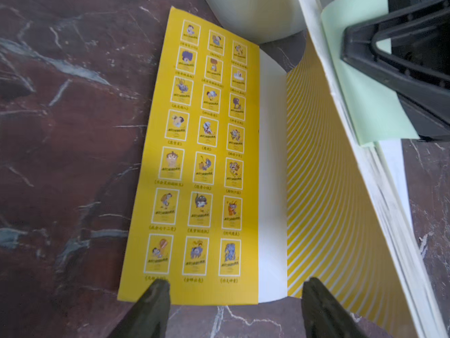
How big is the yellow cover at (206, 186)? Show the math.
Real size ≈ 21.7 cm
Endpoints: (186, 304), (232, 34)
Apparent size = √((232 − 186)² + (304 − 34)²) = 274 px
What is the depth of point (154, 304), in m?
0.079
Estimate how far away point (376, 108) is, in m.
0.108
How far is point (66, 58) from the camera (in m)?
0.156
